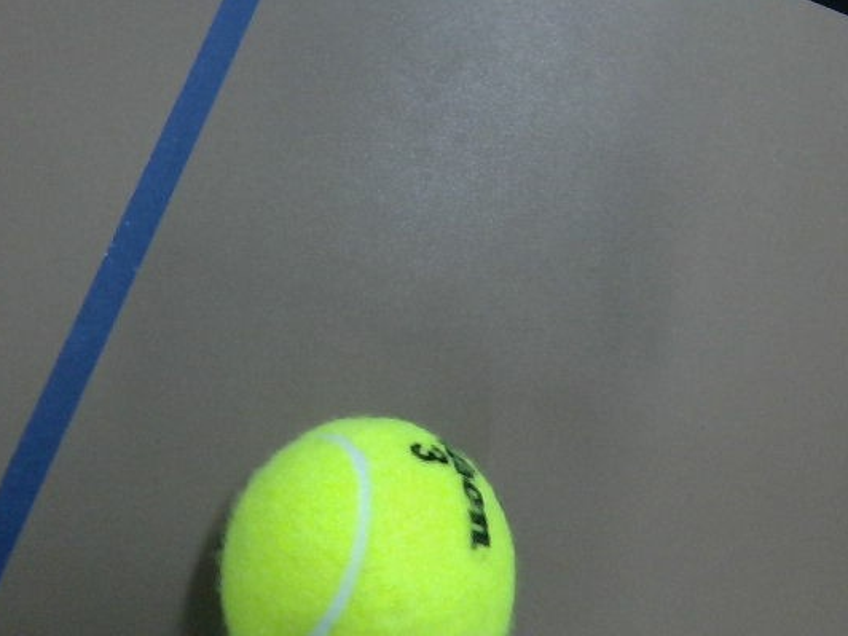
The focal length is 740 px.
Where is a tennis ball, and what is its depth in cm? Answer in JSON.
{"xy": [369, 531], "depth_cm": 15.3}
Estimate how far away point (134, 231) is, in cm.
21.2
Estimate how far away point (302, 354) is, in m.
0.215
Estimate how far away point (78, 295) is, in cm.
20.7
